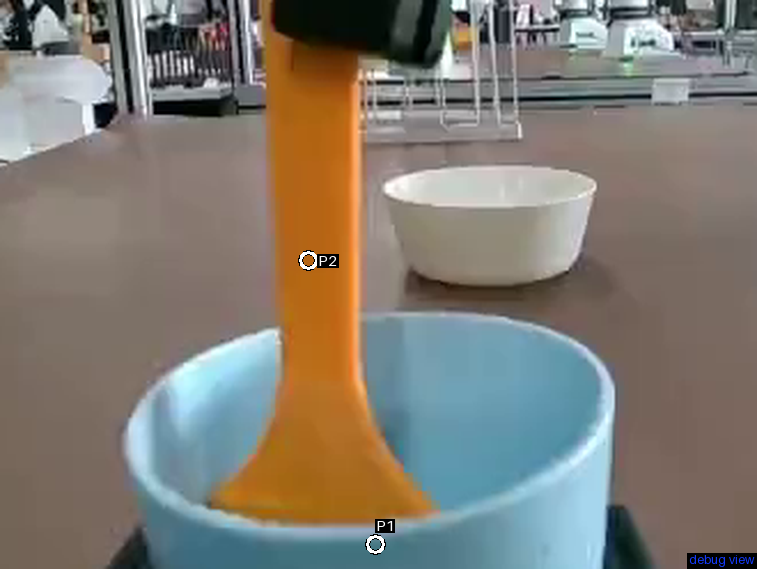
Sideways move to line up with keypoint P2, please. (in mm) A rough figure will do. left: 10 millimeters
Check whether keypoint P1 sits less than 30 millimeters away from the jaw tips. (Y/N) N
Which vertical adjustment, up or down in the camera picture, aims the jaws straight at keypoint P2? up
